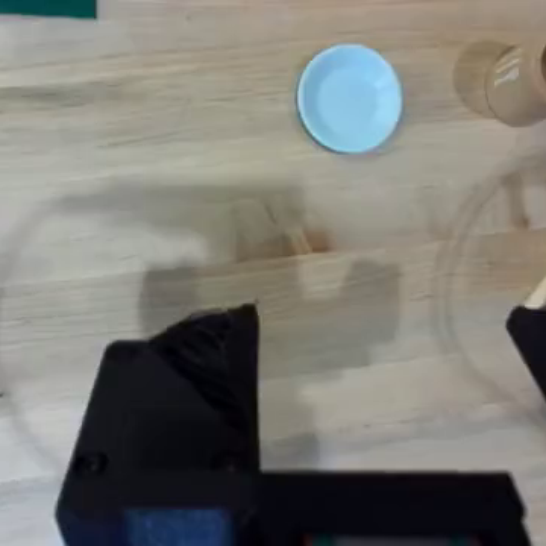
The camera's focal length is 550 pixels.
Operator: How much is the width of the light blue plate?
Robot: around 78 mm
Operator: Checking: how far is the cup from my camera right now?
Robot: around 415 mm
Operator: How far does the camera sit from the light blue plate?
Robot: around 414 mm
